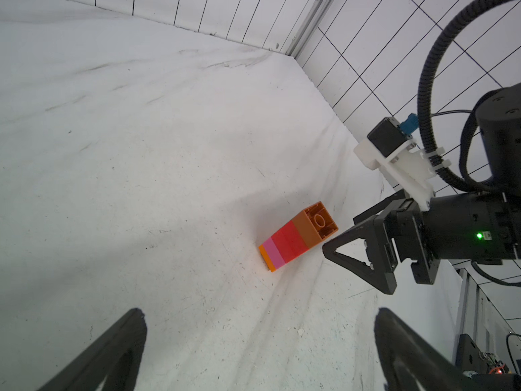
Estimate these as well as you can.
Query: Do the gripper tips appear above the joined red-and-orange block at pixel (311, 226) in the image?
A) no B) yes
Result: A
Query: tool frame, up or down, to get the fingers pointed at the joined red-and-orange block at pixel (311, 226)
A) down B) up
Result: A
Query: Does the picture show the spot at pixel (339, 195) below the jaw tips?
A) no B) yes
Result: A
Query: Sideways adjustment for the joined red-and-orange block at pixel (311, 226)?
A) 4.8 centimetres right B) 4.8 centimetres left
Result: A
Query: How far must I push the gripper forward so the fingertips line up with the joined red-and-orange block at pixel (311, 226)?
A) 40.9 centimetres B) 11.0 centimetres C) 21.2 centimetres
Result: B
